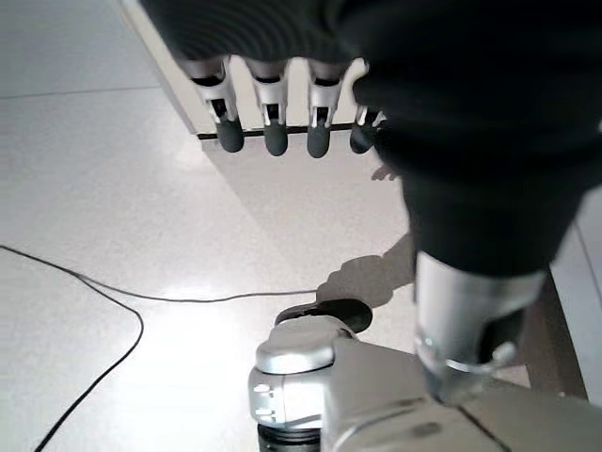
Not the pixel distance, the real one: how far is the spot at pixel column 17, row 222 from the spot at pixel column 402, row 294, in meters? Reply in plain English.
That's roughly 0.853 m.
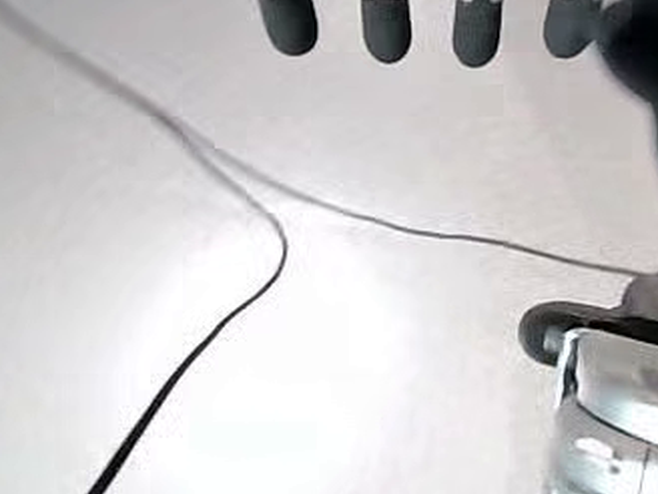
Not the pixel distance, the real one: how far is the spot at pixel column 502, row 318 from the spot at pixel column 430, row 340, in meters? Reply in plain English.
That's roughly 0.075 m.
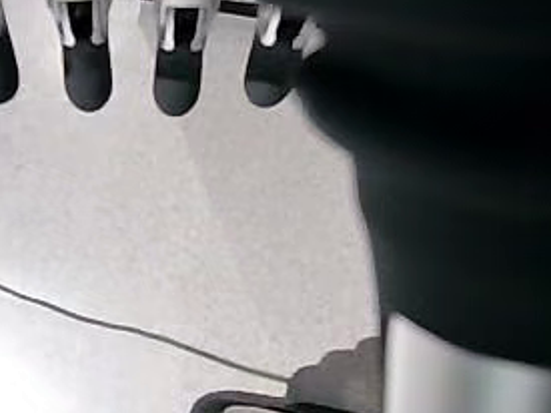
Not the pixel distance, the real one: how far is the spot at pixel column 261, row 259 from the spot at pixel column 329, row 195, in meters? Reply in plain English.
That's roughly 0.097 m.
